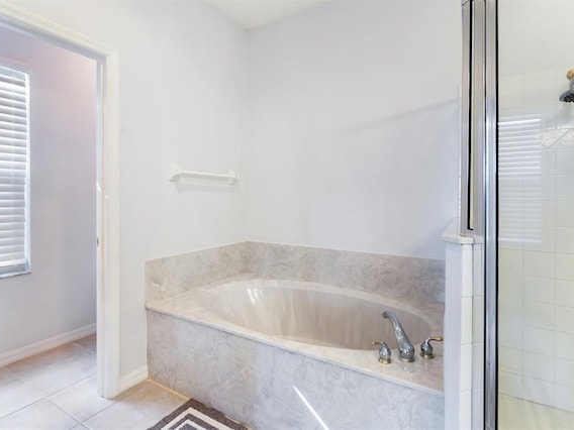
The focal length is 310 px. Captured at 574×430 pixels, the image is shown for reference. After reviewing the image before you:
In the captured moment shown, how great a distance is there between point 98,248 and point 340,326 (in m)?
1.53

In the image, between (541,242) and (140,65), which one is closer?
(541,242)

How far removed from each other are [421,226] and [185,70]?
6.19ft

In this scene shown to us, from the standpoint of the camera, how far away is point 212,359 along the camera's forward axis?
163 centimetres

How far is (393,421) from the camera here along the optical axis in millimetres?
1119

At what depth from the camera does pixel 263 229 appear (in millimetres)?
2571

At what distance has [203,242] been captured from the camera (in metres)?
2.29

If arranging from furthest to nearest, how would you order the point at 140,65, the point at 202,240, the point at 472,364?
the point at 202,240, the point at 140,65, the point at 472,364

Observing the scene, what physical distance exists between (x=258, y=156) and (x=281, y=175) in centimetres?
28

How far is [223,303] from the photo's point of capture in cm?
213

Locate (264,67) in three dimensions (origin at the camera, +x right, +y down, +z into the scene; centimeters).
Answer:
(-18, -123, 255)

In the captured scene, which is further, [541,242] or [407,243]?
[407,243]

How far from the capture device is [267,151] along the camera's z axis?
2.53m

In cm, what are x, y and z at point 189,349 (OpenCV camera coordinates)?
(-54, 74, 171)

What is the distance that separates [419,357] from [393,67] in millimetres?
1727

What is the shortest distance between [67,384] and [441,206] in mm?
2455

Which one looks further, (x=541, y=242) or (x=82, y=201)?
(x=82, y=201)

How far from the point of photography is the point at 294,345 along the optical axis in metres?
1.37

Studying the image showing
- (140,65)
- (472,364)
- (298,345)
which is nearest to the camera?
(472,364)

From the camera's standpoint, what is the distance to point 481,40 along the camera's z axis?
1.02 meters

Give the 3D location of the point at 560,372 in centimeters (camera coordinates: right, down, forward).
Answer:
(129, 75, 139)

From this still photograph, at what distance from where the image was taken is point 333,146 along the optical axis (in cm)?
221

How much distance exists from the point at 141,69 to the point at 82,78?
98cm
